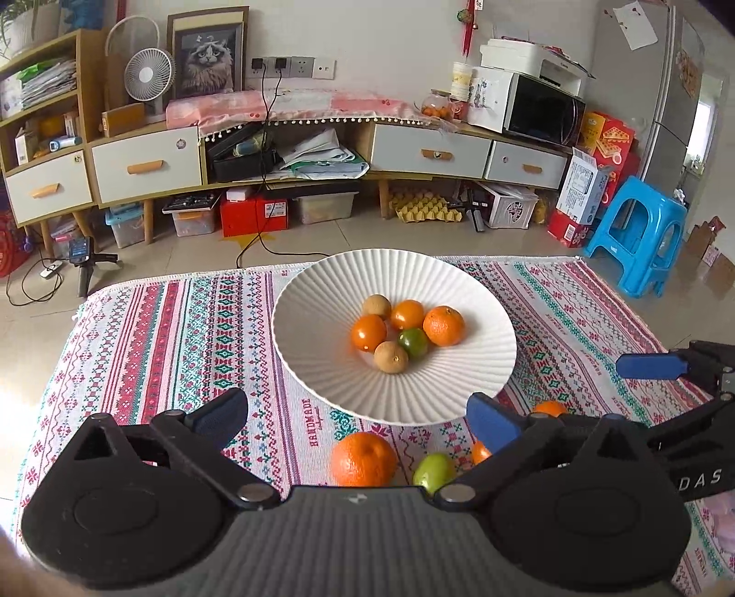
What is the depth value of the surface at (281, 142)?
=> Maybe 103.6 centimeters.
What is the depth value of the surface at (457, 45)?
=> Maybe 103.9 centimeters.
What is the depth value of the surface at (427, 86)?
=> Maybe 113.5 centimeters.
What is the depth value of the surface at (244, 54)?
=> Maybe 89.1 centimeters.
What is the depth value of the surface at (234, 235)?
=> Maybe 107.3 centimeters.
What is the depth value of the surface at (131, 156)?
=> Maybe 78.2 centimeters.
